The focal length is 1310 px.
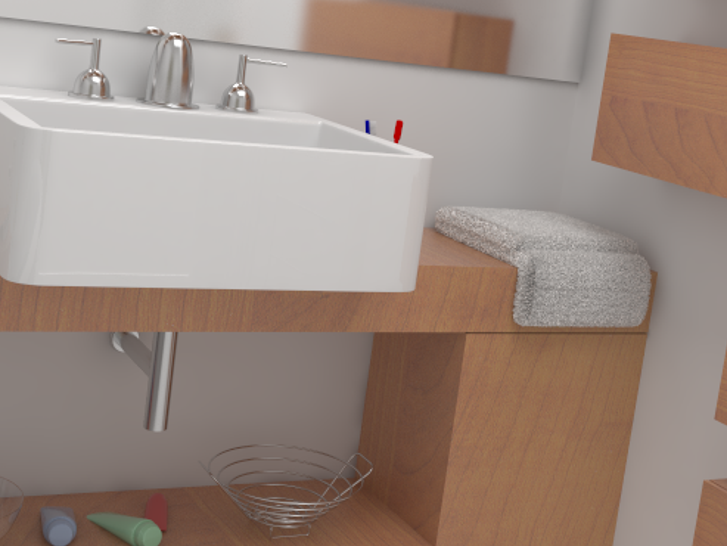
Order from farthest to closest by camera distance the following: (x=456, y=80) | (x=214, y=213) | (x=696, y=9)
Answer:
1. (x=456, y=80)
2. (x=696, y=9)
3. (x=214, y=213)

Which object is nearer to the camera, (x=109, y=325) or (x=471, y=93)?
(x=109, y=325)

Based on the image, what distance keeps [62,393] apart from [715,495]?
3.88 feet

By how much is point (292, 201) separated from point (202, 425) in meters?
0.78

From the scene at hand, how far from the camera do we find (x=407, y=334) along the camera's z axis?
2590 millimetres

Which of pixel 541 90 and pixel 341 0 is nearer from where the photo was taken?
pixel 341 0

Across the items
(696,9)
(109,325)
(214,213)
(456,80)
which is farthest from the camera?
(456,80)

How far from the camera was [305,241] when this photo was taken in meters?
1.99

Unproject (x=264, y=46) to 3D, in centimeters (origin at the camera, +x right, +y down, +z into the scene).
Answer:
(-19, -43, 246)

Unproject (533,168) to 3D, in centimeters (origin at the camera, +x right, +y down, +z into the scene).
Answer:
(37, -22, 280)

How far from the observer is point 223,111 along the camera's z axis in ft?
7.72

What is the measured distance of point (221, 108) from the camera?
2.37m

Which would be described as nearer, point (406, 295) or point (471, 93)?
point (406, 295)

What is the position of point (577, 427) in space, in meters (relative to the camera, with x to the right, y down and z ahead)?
(0.42, 0.30, 2.56)

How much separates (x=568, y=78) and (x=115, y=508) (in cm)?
127

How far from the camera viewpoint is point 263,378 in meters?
2.64

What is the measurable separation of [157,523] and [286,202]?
2.49 ft

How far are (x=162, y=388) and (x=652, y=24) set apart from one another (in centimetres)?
119

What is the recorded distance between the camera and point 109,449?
8.30ft

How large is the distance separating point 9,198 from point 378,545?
1017 mm

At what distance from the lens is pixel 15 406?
243 cm

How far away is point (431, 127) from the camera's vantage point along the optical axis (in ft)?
8.75

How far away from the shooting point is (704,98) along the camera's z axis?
86.6 inches
